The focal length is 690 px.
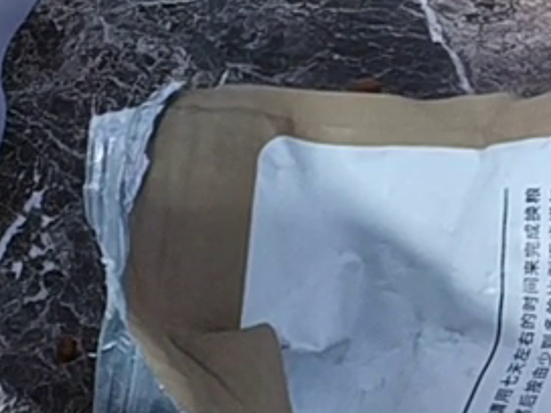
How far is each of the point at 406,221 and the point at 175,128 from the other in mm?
55

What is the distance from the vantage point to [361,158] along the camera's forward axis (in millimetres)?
153

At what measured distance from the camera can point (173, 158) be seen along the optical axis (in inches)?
5.91

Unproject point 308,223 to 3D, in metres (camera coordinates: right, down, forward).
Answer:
(0.007, 0.004, 0.149)

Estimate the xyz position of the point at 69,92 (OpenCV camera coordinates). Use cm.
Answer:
(-9.2, -5.0, 29.7)

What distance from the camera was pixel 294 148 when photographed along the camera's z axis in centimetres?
15.4

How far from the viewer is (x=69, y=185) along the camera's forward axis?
0.280 m

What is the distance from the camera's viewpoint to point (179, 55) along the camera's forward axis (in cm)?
28.7

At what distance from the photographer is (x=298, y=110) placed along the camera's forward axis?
15.9cm

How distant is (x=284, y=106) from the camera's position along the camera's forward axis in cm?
16.0

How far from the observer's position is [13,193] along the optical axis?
0.287m

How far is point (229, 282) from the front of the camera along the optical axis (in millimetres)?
138

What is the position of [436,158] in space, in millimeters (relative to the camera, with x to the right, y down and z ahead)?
(35, -10, 148)

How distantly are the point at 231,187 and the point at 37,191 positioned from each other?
0.538ft

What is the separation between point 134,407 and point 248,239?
96mm

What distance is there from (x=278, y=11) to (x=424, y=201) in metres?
0.160
